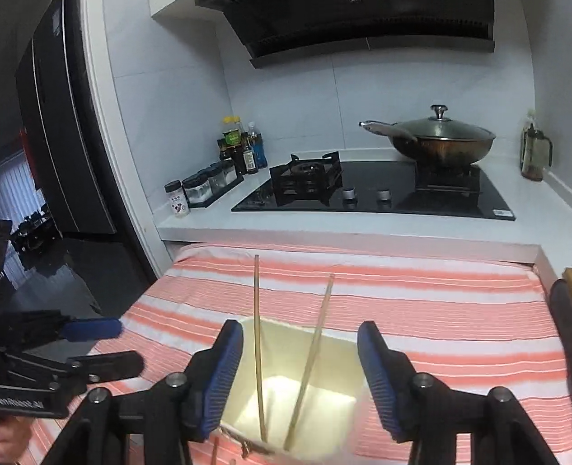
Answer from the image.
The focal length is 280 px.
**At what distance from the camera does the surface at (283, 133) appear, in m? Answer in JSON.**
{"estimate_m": 1.126}

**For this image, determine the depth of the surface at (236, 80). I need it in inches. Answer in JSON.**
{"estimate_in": 42.2}

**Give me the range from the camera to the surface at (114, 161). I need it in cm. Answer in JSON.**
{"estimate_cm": 66.8}

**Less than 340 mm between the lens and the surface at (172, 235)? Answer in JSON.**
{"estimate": false}

